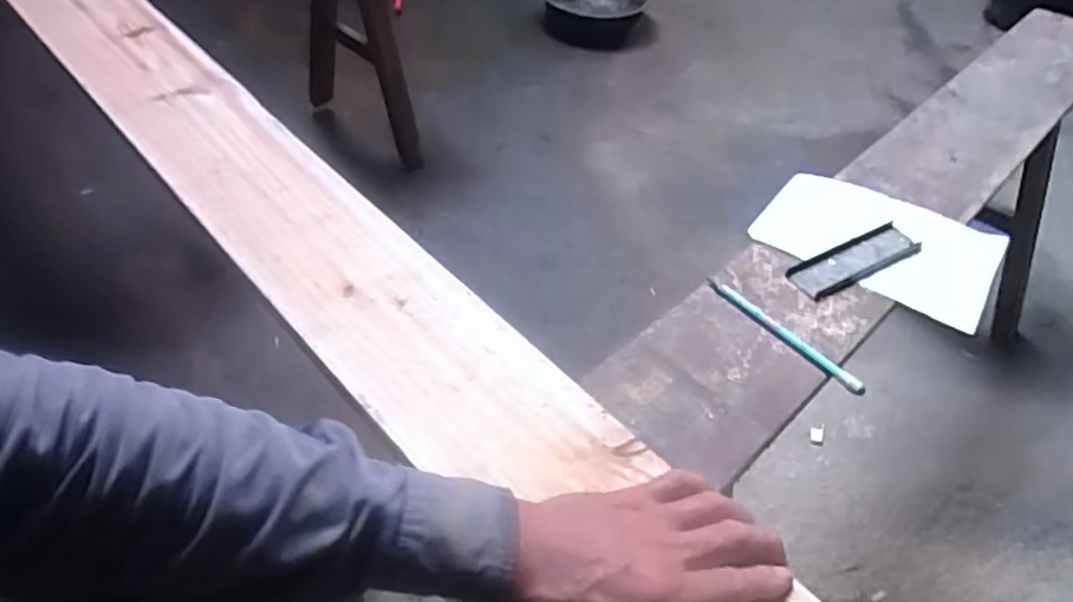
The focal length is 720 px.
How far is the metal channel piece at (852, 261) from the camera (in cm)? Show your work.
Endpoints: (796, 287), (908, 236)
Real size ≈ 11.4 cm
Apparent size = √((908 - 796)² + (287 - 236)²) = 123 px
Distance from the camera = focal length · real size / apparent size = 720 · 11.4 / 123 = 66.7 cm
